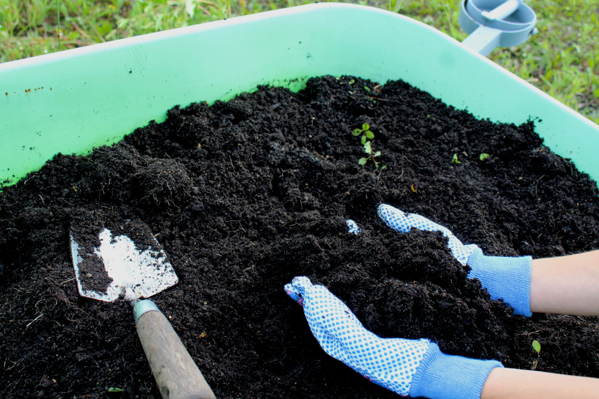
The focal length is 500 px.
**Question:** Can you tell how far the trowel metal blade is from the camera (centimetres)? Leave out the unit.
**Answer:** 47.6

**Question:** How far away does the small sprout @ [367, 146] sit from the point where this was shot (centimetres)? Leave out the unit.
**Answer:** 59.5

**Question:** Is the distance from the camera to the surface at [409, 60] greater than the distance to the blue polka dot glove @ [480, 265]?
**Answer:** yes

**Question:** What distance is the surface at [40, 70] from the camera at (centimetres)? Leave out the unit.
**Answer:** 48.2

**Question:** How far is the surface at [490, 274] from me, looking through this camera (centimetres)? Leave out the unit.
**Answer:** 46.9

